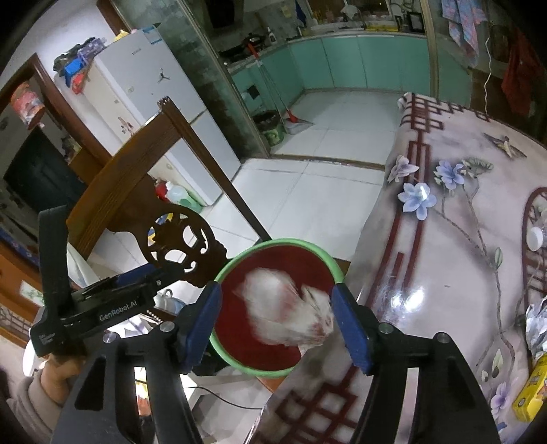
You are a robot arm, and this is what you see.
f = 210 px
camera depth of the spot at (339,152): 144 centimetres
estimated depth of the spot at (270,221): 131 centimetres
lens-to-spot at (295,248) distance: 37 centimetres
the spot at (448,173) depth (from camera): 24 centimetres
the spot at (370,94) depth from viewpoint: 182 centimetres
